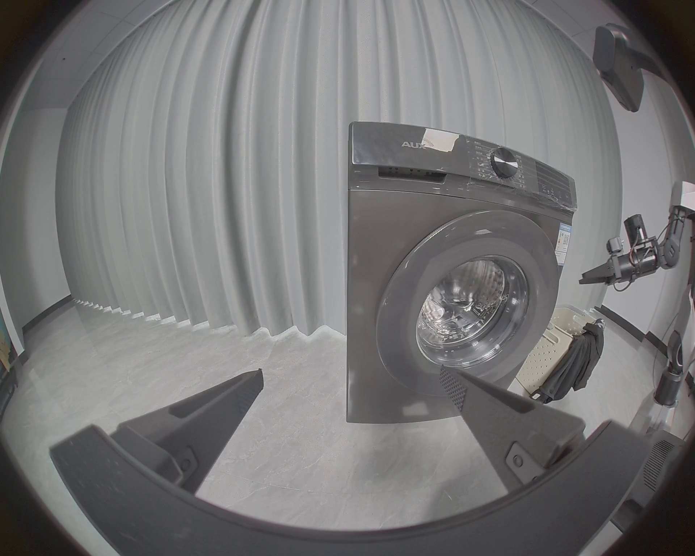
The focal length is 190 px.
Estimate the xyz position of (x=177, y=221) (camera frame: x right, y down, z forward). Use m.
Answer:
(-0.942, -0.311, 0.800)

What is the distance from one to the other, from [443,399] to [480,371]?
16.7 cm

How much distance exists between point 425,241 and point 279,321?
36.81 inches

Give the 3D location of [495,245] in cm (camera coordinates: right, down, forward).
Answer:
(28.5, -6.1, 30.3)

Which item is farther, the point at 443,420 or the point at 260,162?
the point at 260,162

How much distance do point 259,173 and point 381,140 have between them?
2.296 feet

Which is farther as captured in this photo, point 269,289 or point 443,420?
point 269,289

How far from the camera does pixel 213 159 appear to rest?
67.8 cm

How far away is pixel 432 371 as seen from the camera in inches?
16.45

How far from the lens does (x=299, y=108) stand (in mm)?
635

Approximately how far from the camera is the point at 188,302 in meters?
0.963

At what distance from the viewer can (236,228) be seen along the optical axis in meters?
0.838

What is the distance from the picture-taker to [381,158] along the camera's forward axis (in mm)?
277

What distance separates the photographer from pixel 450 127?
0.679 m

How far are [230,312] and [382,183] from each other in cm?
114.0

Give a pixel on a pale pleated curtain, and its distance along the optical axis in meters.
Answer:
(181, 203), 0.769 meters

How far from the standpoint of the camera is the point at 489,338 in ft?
1.451

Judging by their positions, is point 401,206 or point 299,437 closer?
point 401,206
